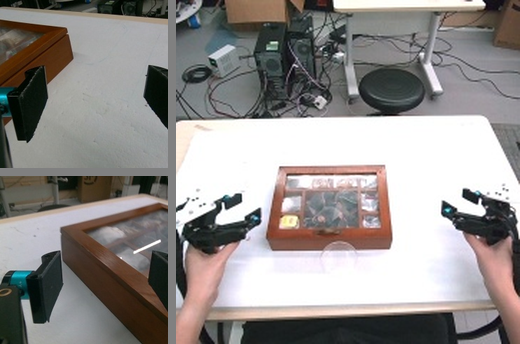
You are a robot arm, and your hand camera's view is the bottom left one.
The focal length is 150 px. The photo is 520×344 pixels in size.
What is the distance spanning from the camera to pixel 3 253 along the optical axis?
0.886 feet

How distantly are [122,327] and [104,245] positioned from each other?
104 millimetres

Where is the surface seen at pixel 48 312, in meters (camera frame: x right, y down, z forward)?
(-0.019, 0.029, 0.084)

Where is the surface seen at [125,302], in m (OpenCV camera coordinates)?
(0.042, 0.043, 0.150)

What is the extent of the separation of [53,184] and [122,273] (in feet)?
6.291

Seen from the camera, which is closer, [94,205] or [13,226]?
[13,226]

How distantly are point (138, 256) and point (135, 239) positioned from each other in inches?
1.67

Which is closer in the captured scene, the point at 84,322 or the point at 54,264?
the point at 54,264

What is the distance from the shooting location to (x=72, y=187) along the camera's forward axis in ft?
9.032

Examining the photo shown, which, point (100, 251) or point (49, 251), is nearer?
point (100, 251)

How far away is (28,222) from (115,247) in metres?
0.262

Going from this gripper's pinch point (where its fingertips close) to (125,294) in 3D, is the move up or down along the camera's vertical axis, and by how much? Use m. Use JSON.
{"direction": "down", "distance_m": 0.028}

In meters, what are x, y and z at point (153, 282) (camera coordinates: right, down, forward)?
(0.047, 0.015, 0.099)

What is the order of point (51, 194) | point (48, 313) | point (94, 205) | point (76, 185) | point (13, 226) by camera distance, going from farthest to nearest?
point (76, 185) > point (51, 194) > point (94, 205) > point (13, 226) > point (48, 313)

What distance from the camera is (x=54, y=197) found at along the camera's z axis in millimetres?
1900

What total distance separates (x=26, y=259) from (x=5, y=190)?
5.574ft

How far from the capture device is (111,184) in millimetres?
2770

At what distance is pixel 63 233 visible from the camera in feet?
0.715

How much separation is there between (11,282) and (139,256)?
0.493 feet

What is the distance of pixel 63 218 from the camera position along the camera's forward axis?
15.93 inches

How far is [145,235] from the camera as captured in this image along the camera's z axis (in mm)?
232

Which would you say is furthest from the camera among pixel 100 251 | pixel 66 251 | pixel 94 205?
pixel 94 205

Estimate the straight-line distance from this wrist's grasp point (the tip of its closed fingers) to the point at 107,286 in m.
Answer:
0.062

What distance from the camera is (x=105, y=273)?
0.163 meters

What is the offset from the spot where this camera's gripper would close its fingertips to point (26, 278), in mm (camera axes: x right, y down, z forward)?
(-46, 3, -33)

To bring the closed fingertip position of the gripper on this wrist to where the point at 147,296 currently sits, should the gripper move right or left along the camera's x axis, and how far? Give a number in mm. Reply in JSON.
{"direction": "right", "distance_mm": 39}

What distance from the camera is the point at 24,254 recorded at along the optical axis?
0.268 meters
